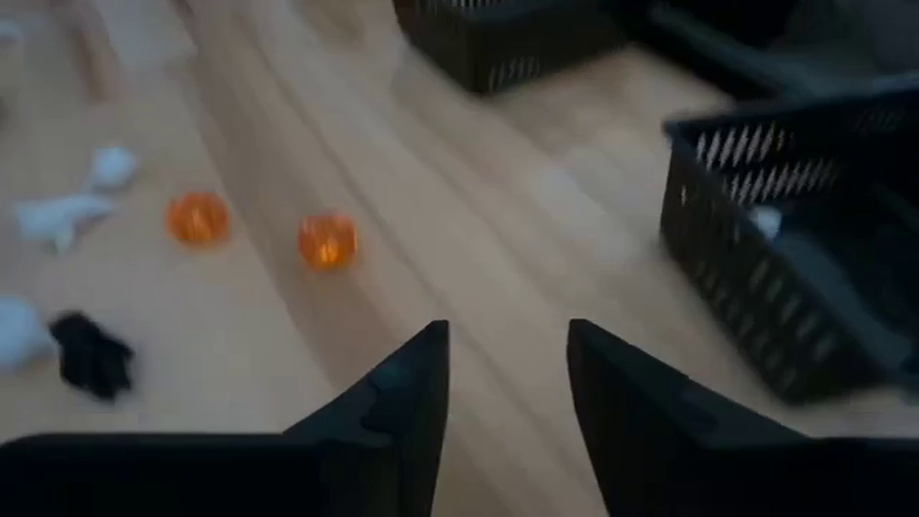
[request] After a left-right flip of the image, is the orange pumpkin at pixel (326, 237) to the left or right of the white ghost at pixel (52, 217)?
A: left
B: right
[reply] A
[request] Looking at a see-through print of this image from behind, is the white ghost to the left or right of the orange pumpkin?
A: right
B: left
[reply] A
